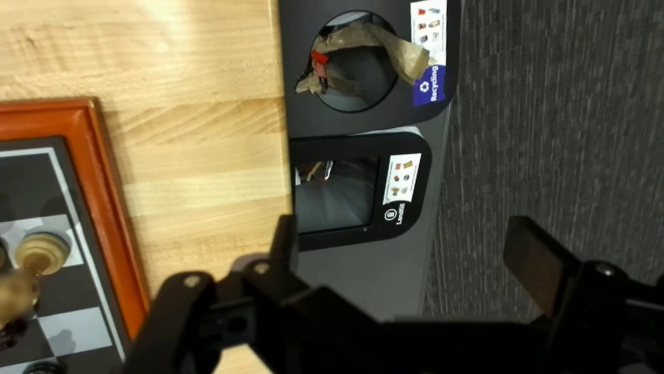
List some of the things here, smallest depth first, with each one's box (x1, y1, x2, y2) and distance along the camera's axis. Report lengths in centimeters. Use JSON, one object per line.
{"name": "gold chess piece", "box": [0, 233, 71, 330], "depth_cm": 23.7}
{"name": "chessboard with wooden frame", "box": [0, 98, 149, 374], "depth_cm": 27.3}
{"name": "crumpled brown paper", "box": [296, 22, 436, 96], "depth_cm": 74.7}
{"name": "black recycling bin", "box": [280, 0, 461, 138], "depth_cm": 81.0}

